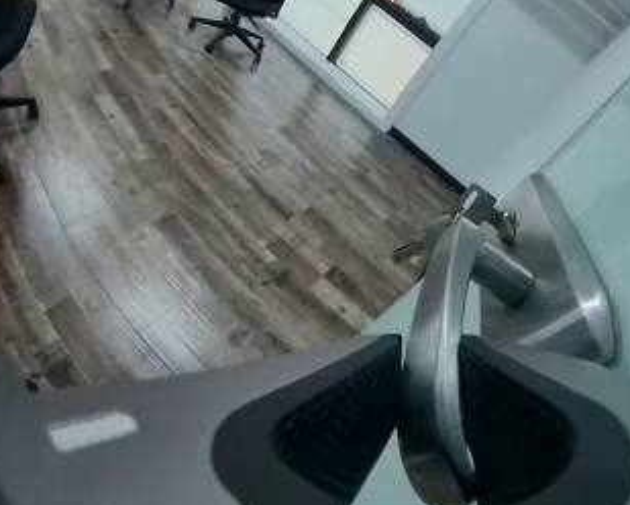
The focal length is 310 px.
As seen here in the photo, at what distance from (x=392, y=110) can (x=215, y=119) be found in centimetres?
141.3

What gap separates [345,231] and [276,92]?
1.181 metres

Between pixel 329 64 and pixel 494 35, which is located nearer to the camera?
pixel 494 35

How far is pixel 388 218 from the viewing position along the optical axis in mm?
1802

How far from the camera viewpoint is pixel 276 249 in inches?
53.27

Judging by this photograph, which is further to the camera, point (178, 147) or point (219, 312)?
point (178, 147)

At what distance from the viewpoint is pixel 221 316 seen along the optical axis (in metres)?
1.108

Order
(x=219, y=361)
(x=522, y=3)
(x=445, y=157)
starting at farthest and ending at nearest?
(x=445, y=157)
(x=522, y=3)
(x=219, y=361)

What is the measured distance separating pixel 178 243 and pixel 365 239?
87.7 cm

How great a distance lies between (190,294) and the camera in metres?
1.101

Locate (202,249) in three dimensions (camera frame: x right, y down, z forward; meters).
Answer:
(-0.416, -0.004, 1.206)

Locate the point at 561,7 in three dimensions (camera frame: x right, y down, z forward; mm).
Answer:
(1535, -1634, 1165)

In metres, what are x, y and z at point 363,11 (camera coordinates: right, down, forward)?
(0.280, -2.068, 2.164)

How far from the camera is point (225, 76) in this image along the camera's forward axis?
1.865m

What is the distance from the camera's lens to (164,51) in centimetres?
169.8

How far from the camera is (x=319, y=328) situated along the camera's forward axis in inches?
48.75

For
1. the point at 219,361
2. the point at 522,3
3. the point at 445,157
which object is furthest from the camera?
the point at 445,157

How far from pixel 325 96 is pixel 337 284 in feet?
5.564

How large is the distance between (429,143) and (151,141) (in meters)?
1.926

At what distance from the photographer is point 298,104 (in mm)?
2086

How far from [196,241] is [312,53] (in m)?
2.235

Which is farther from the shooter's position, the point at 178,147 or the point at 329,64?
the point at 329,64

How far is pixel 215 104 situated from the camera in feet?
5.485
